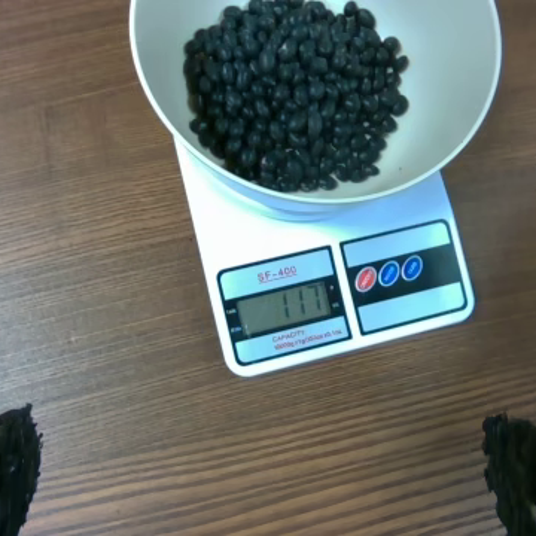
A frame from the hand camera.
### How far do the fingertips need to slide left or right to match up with the scale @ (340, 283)? (Unit: cm)
right by 3.8 centimetres

### How much reach is still needed along the approach axis to get level with the white bowl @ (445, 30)? (Unit: cm)
21.2 centimetres

### How far forward, along the gripper's axis, is the scale from the tips of the jaws? (Unit: cm)
17.7 centimetres

### Lateral offset direction of the white bowl relative to the TCP: left or right?
right

